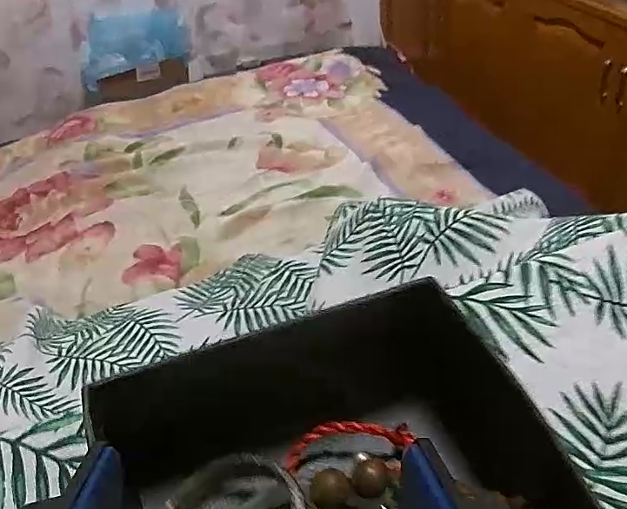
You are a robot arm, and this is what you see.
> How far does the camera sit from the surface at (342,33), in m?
1.979 m
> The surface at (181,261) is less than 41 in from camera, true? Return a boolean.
true
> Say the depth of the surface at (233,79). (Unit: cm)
125.9 cm
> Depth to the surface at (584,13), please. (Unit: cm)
117.5 cm
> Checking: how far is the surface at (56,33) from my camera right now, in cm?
159.2 cm
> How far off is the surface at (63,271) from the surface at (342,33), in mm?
1601 mm
